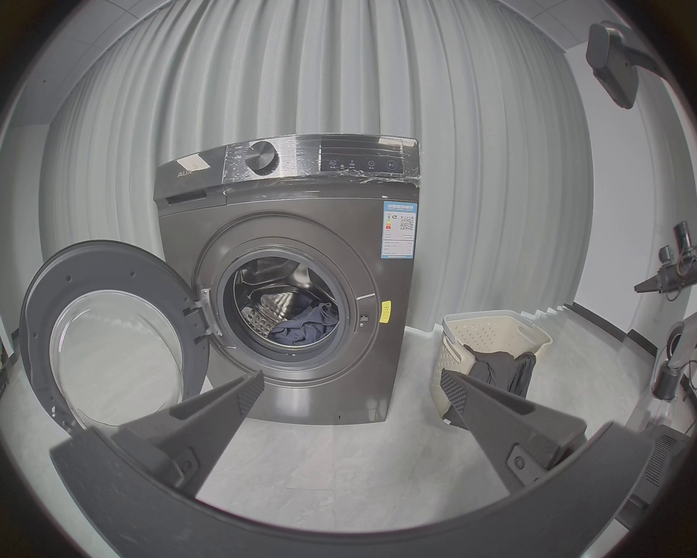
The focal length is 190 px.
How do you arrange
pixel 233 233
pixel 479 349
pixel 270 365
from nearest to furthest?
pixel 233 233, pixel 270 365, pixel 479 349

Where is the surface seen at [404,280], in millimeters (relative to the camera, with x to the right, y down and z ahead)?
(120, 4, 387)

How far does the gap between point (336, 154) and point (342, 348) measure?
1.384 feet

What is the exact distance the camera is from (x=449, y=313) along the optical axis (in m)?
1.074

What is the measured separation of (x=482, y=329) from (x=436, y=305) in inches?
14.90

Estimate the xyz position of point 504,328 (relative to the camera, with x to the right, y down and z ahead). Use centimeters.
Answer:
(67.2, 21.6, 64.7)

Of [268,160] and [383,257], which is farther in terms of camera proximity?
[383,257]

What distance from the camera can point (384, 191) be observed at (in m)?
0.325

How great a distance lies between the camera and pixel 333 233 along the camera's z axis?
0.354 m

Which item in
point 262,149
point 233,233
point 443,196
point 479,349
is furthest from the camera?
point 443,196

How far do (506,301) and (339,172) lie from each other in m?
1.386

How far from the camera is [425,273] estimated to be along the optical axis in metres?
1.003

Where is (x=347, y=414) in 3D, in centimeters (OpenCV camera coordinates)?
(0.0, 44.7, 53.6)

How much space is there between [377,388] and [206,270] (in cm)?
55.0

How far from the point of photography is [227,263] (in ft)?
1.210

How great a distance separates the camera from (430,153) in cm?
79.9

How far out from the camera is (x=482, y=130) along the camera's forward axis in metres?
0.701

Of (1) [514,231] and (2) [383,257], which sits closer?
(2) [383,257]

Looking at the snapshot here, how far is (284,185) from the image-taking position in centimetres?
31.2

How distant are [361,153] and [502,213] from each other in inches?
40.60

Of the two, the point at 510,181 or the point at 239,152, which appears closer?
the point at 239,152

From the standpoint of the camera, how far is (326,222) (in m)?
0.343

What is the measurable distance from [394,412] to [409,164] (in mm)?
791
